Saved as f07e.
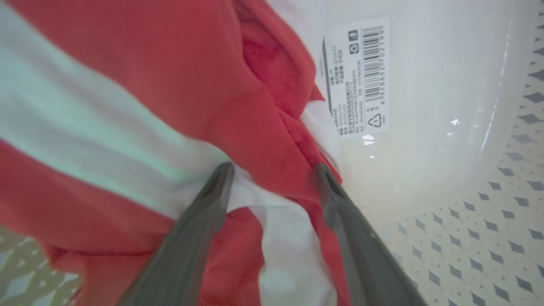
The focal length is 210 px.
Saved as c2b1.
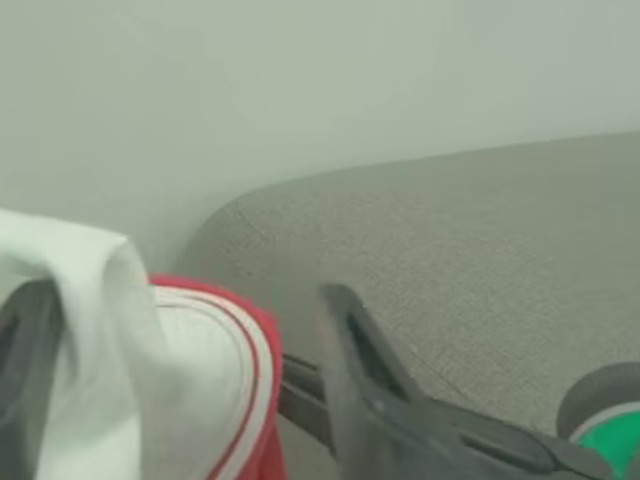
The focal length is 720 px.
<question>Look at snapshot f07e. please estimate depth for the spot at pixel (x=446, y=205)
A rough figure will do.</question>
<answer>0.13 m.</answer>
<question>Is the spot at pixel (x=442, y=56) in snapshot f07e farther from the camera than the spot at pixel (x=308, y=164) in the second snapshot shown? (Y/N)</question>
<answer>N.</answer>
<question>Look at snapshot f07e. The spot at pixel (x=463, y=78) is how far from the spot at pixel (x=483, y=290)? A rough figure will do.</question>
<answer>0.12 m.</answer>
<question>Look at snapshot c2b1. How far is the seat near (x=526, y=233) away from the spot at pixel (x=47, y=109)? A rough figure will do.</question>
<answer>0.44 m.</answer>
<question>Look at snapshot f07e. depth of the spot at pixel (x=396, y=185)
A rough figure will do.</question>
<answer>0.15 m.</answer>
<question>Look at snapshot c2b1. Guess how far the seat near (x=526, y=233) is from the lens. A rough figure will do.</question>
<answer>0.70 m.</answer>
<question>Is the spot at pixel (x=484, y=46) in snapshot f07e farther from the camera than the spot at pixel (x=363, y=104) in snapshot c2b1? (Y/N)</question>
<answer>N.</answer>
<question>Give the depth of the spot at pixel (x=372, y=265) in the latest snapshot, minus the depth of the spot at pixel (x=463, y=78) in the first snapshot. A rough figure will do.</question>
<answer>0.48 m.</answer>
